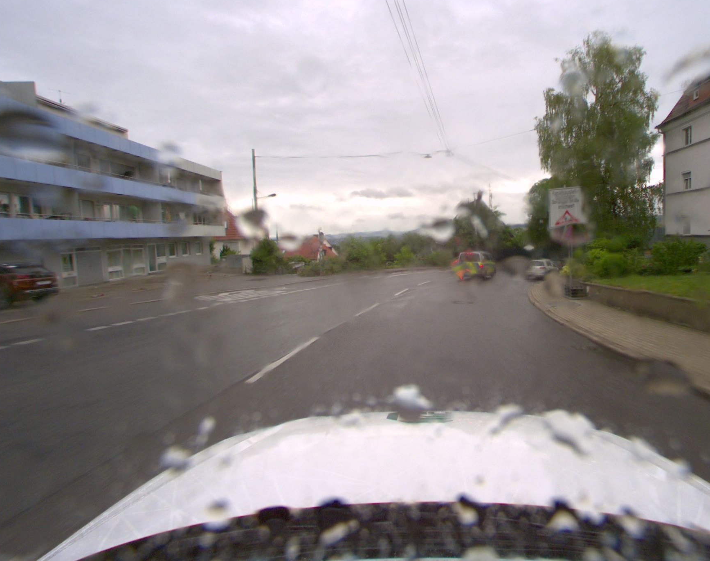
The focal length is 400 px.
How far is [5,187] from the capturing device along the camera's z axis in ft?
73.0

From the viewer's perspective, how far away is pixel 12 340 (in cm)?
939

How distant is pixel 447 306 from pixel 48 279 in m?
14.7

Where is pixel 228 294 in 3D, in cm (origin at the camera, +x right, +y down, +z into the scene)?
(-544, 58, 1880)

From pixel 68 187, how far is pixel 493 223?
4075 cm

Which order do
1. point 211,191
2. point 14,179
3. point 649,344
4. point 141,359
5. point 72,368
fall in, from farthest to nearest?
point 211,191 > point 14,179 > point 141,359 > point 72,368 > point 649,344

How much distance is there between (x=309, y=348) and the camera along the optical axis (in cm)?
723

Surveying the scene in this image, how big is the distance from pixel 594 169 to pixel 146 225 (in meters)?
33.9

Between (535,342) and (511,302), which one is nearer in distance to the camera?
(535,342)

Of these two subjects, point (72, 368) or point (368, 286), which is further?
point (368, 286)

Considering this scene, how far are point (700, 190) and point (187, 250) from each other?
4066 centimetres

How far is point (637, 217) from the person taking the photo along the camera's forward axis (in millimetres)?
30240

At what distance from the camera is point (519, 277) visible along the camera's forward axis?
30155 mm

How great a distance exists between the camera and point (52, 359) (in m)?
7.32

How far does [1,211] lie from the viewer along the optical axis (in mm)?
22514

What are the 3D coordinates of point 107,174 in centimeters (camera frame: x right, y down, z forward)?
(-1619, -709, 2905)

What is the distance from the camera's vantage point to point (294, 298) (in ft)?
55.0

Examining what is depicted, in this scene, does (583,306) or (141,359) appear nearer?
(141,359)

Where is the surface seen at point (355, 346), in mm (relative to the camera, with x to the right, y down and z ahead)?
(62, 1168, 7309)

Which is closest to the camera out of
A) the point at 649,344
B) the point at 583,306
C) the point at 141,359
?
the point at 649,344

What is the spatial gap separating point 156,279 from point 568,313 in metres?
28.6

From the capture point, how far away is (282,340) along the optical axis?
26.9 ft

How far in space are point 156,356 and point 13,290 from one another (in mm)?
11996
